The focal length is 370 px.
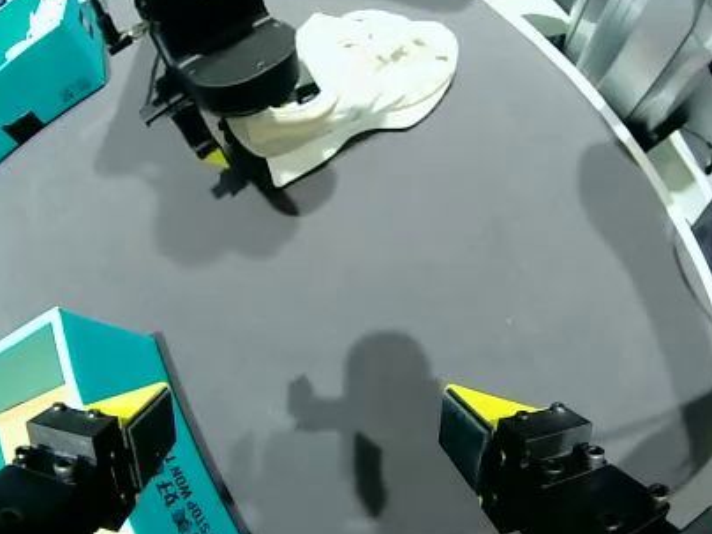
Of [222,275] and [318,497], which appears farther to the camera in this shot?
[222,275]

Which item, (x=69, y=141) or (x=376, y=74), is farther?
(x=69, y=141)

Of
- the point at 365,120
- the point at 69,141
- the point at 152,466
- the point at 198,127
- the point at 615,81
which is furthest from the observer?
the point at 615,81

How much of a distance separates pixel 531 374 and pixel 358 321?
0.172 meters

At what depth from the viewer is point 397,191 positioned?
36.5 centimetres

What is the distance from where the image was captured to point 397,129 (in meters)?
0.387

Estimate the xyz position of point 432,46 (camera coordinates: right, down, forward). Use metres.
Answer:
(0.087, -0.233, 0.343)

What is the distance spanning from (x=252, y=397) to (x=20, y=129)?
0.537m

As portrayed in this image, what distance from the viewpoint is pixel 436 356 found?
1.045 feet

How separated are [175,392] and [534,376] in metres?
0.335

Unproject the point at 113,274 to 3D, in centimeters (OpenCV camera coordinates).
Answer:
(-25.5, 0.9, 33.5)

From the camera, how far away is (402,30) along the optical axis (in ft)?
1.029

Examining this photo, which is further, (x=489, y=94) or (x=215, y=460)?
(x=489, y=94)

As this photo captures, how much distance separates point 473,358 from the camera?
318 mm

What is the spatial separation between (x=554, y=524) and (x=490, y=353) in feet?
0.931

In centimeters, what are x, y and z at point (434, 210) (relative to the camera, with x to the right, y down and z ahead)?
(7.8, -5.5, 35.9)

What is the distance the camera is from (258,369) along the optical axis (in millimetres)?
313

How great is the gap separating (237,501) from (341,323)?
0.632ft

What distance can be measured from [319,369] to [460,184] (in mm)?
229

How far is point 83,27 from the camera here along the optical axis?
36.4 cm

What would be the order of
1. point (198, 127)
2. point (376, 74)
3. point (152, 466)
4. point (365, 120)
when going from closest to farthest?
1. point (152, 466)
2. point (198, 127)
3. point (376, 74)
4. point (365, 120)

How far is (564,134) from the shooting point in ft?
1.295

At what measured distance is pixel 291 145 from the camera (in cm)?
34.0
